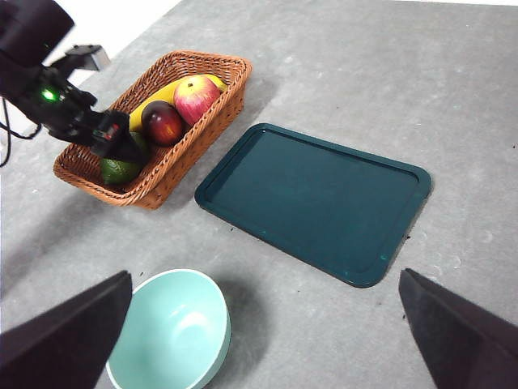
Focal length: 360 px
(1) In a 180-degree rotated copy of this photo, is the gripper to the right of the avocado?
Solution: no
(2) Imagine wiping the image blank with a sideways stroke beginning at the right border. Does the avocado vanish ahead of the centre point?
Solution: no
